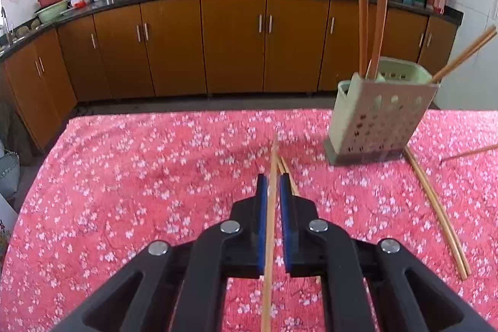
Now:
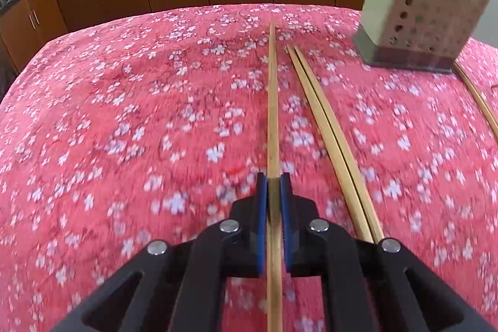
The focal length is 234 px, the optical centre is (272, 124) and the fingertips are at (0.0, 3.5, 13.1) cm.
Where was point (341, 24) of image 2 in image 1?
[315, 131]
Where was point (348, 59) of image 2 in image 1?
[318, 163]
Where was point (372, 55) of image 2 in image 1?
[335, 160]
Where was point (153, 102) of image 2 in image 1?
[192, 199]
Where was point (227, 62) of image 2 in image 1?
[237, 171]
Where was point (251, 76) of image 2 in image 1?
[253, 183]
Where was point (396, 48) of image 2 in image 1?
[352, 153]
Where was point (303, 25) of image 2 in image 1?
[288, 136]
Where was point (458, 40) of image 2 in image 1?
[403, 136]
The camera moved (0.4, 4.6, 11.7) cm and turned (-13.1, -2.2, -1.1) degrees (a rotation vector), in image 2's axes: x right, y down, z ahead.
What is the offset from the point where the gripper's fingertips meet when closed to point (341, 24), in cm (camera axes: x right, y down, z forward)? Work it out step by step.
Match in image 1: (315, 131)
Lens distortion: too large to triangulate
Depth by eye ≈ 25.5 cm
Right of the camera ≈ 8.3 cm
Down from the camera ≈ -12.0 cm
From the fingertips = (right, down, depth) - fingertips = (8.3, -12.0, 25.5) - (0.0, 3.5, 13.1) = (8.3, -15.5, 12.4) cm
Between the fingers? no
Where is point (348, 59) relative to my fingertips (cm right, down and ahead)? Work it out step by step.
Match in image 1: (318, 163)
Lens distortion: too large to triangulate
Depth by eye ≈ 21.2 cm
Right of the camera ≈ 7.3 cm
Down from the camera ≈ -6.3 cm
From the fingertips = (right, down, depth) - fingertips = (7.3, -6.3, 21.2) - (0.0, 3.5, 13.1) = (7.3, -9.8, 8.1) cm
Between the fingers? no
